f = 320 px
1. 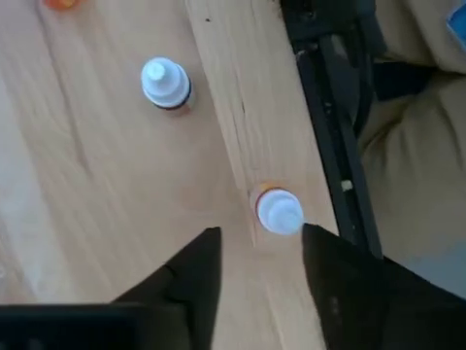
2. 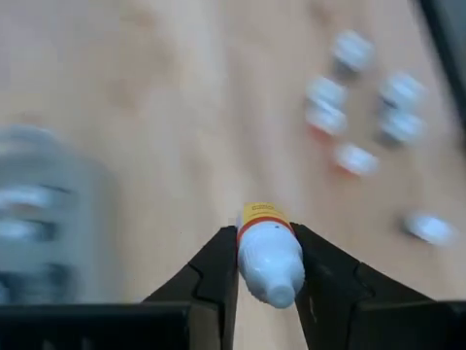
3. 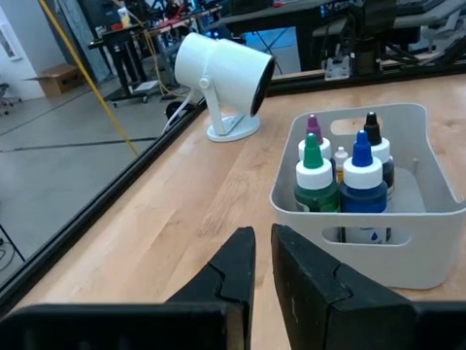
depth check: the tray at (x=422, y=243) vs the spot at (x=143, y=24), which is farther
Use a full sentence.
Of the tray at (x=422, y=243) and the spot at (x=143, y=24), the more remote from the camera is the spot at (x=143, y=24).
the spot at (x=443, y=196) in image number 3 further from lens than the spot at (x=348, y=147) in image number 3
no
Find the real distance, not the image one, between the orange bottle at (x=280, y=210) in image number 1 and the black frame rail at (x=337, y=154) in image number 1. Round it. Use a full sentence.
Going straight from the orange bottle at (x=280, y=210) in image number 1 to the black frame rail at (x=337, y=154) in image number 1 covers 6 cm.
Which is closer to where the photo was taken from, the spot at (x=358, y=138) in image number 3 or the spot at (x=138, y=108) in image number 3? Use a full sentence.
Between the spot at (x=358, y=138) in image number 3 and the spot at (x=138, y=108) in image number 3, the one more in the foreground is the spot at (x=358, y=138) in image number 3.
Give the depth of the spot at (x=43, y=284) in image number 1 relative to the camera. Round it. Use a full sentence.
By my estimate, the spot at (x=43, y=284) in image number 1 is 16 cm from the camera.
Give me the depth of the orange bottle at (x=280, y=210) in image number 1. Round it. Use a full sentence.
Seen from the camera, the orange bottle at (x=280, y=210) in image number 1 lies at a depth of 12 cm.
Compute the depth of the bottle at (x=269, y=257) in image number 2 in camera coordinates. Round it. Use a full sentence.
The bottle at (x=269, y=257) in image number 2 lies at roughly 7 cm from the camera.
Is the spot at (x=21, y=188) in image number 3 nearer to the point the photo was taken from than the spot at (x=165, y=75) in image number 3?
yes
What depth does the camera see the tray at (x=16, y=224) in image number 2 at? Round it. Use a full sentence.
The depth at the tray at (x=16, y=224) in image number 2 is 29 cm.
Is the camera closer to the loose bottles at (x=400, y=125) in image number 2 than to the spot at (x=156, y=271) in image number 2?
yes
